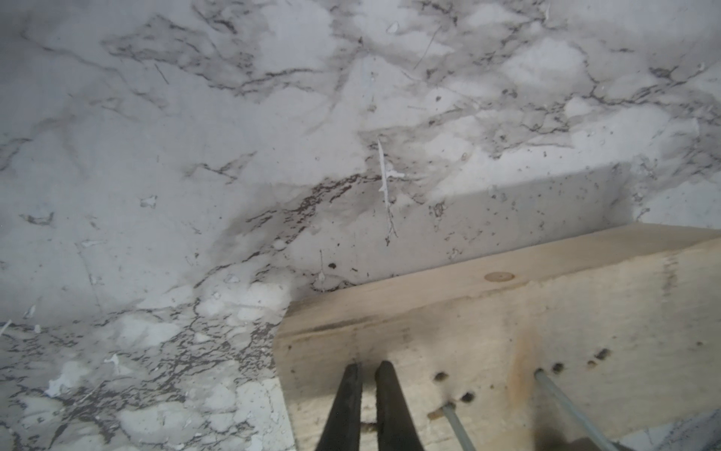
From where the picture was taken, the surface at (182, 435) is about 12.2 centimeters away.
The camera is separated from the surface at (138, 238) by 10.5 centimeters.
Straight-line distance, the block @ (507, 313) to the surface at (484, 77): 9.0 centimeters.
